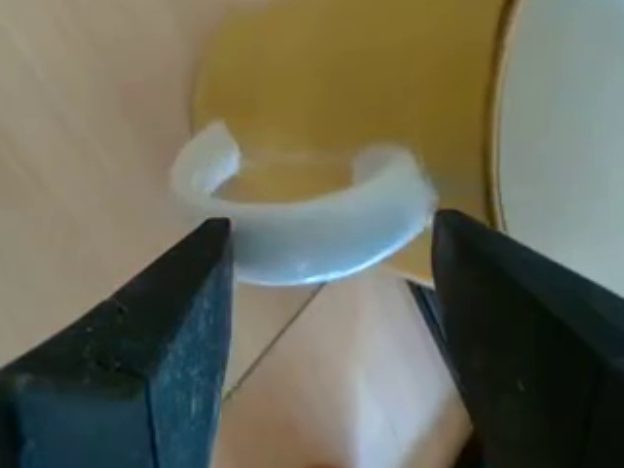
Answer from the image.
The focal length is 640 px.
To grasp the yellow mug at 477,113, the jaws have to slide right.
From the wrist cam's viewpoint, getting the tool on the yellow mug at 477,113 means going up.
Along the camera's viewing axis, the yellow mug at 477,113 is 12.4 cm out.
